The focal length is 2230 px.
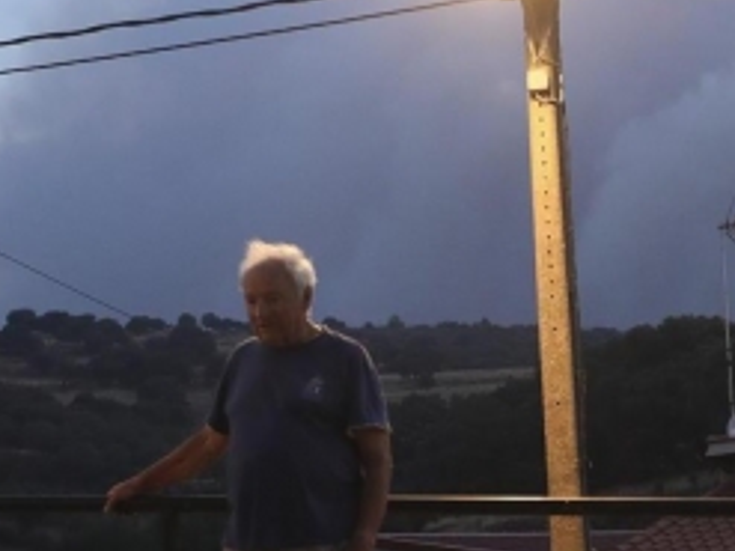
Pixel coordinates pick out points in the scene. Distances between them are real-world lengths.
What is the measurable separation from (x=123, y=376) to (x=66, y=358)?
2.84 metres

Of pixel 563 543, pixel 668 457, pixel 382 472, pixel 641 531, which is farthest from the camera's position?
pixel 668 457

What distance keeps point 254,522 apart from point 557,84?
10.9 m

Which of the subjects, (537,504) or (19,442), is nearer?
(537,504)

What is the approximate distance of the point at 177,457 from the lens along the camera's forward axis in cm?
572

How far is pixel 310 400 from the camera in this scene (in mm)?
5423

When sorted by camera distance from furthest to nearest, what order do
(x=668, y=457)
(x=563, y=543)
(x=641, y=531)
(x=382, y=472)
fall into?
(x=668, y=457) > (x=641, y=531) > (x=563, y=543) > (x=382, y=472)

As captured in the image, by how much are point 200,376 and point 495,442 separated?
194 inches

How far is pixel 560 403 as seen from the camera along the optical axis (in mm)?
15317

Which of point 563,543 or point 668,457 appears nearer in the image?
point 563,543

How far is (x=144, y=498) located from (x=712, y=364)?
4566 centimetres

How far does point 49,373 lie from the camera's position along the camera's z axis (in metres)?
38.5

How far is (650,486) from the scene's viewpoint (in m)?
51.9

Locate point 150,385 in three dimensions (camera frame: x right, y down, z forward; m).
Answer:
(-3.38, 1.72, 35.09)

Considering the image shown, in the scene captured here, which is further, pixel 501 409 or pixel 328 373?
pixel 501 409

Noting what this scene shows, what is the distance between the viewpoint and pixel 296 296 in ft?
18.0

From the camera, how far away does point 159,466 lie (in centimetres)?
569

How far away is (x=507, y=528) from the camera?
1896 inches

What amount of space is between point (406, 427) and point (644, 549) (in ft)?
17.5

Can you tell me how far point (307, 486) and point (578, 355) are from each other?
10329mm

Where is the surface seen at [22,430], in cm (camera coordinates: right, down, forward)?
(-521, 234, 3415)

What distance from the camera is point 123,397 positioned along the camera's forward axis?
3591 cm

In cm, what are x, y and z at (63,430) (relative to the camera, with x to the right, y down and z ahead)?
(-452, 231, 3363)
